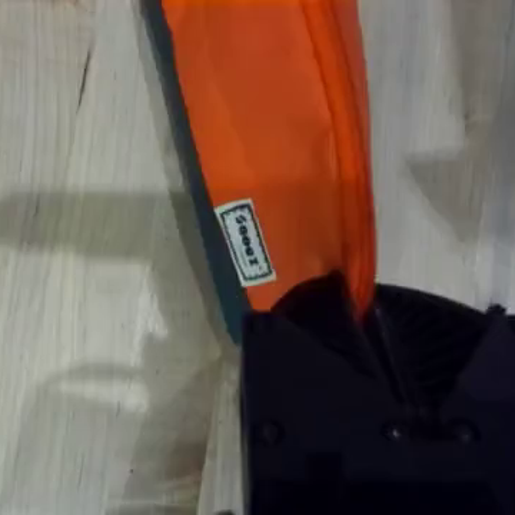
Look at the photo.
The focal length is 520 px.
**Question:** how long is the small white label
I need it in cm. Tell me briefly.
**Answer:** close to 3 cm

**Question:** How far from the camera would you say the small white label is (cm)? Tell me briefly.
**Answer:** Maybe 21 cm.

